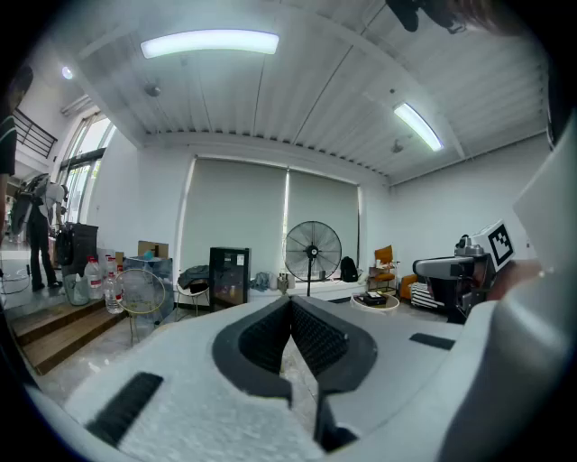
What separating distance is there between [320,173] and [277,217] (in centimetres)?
134.6

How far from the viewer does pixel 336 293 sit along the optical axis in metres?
2.400

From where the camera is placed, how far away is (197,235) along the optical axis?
2011mm

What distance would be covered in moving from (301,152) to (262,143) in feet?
2.411

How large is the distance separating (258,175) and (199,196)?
1109 mm

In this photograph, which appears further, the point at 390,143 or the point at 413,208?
the point at 413,208

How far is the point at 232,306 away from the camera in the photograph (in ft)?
3.968

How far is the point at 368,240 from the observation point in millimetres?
2722

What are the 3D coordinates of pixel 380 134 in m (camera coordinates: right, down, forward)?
(1.514, -1.557, 1.720)

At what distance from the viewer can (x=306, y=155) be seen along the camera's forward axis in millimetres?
2395

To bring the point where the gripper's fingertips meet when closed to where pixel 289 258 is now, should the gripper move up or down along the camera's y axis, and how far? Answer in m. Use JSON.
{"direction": "down", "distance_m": 0.329}

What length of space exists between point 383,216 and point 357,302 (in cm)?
247.2

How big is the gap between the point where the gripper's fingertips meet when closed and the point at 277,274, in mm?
2356

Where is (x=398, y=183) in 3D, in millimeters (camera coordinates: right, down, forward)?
(2856, -1179, 2840)

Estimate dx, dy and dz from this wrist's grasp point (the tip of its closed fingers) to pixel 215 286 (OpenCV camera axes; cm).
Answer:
(-72.6, 51.0, 108.0)

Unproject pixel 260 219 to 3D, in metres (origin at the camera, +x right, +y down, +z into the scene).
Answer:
(-0.490, -0.169, 2.355)

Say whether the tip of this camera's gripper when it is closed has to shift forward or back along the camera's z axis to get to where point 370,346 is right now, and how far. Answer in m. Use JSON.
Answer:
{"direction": "back", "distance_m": 0.066}

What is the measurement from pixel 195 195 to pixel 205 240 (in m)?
0.804

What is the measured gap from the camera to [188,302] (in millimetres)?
1677

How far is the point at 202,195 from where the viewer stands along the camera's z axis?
2.086 meters

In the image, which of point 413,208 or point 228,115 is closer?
point 228,115

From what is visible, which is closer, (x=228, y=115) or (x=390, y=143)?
(x=228, y=115)

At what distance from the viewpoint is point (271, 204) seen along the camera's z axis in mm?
2435

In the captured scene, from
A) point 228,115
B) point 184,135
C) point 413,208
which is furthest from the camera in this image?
point 413,208

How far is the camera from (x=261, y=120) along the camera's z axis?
176.2 cm

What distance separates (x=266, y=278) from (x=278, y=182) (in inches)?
68.59

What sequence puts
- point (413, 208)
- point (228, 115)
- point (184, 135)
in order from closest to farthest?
point (228, 115) → point (184, 135) → point (413, 208)
